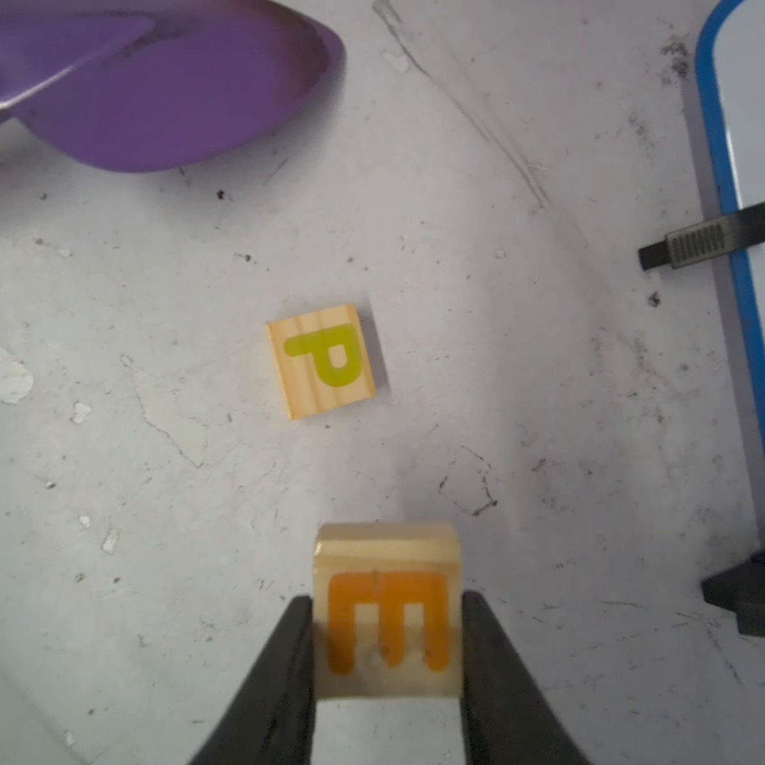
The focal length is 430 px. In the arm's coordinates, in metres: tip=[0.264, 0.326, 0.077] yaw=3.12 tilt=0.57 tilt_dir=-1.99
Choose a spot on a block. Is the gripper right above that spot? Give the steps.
Block: at (386, 569)
Spot straight below the gripper: (384, 620)
Offset right in the image ~ -0.003 m
Offset up in the image ~ 0.015 m
Image right, in the arm's axes = (cos(yaw), sin(yaw)) = (cos(3.12), sin(3.12)) = (-1.000, 0.022)
Image up, in the arm's axes = (-sin(yaw), cos(yaw)) = (-0.022, -1.000)
Move = offset right * image right + offset up * image up = -0.003 * (-1.000, 0.022) + 0.015 * (-0.022, -1.000) = (0.003, -0.015) m
Target = tip + move = (0.264, 0.326) + (0.003, -0.015) = (0.267, 0.311) m
Length of the move = sqrt(0.003**2 + (-0.015)**2) = 0.015 m
Lined up (within 0.02 m)? 0.015 < 0.02, so yes
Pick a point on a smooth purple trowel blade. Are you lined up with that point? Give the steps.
Smooth purple trowel blade: at (182, 78)
Spot straight below the gripper: (384, 620)
Offset right in the image ~ -0.050 m
Offset up in the image ~ 0.126 m
Image right, in the arm's axes = (cos(yaw), sin(yaw)) = (cos(3.12), sin(3.12)) = (-1.000, 0.022)
Image up, in the arm's axes = (-sin(yaw), cos(yaw)) = (-0.022, -1.000)
Move = offset right * image right + offset up * image up = -0.050 * (-1.000, 0.022) + 0.126 * (-0.022, -1.000) = (0.047, -0.127) m
Target = tip + move = (0.264, 0.326) + (0.047, -0.127) = (0.311, 0.199) m
Length of the move = sqrt(0.047**2 + (-0.127)**2) = 0.135 m
Lined up (within 0.02 m)? 0.135 >= 0.02, so no
